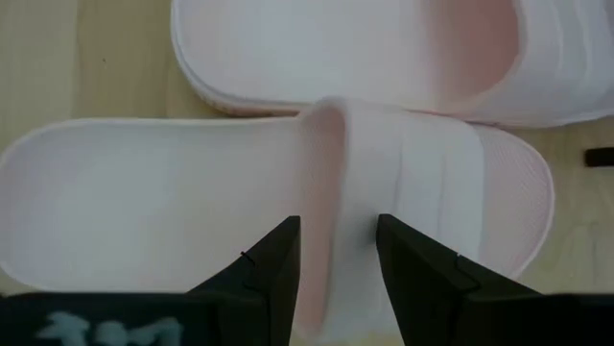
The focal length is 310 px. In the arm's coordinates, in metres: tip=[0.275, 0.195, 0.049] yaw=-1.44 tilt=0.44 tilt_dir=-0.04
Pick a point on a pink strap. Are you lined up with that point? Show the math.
Pink strap: at (385, 183)
Going straight down, the gripper lands at: (338, 227)
Error right in the image ≈ 0.017 m
Error up in the image ≈ 0.016 m
Image right, in the arm's axes = (cos(yaw), sin(yaw)) = (cos(-1.44), sin(-1.44)) = (0.130, -0.991)
Image up, in the arm's axes = (-sin(yaw), cos(yaw)) = (0.991, 0.130)
Move = error right · image right + error up · image up = 0.017 · (0.130, -0.991) + 0.016 · (0.991, 0.130) = (0.018, -0.015) m
Target = tip + move = (0.275, 0.195) + (0.018, -0.015) = (0.293, 0.180) m
Distance to move = √(0.018² + (-0.015)²) = 0.023 m
Lined up (within 0.02 m)? 0.023 ≥ 0.02, so no
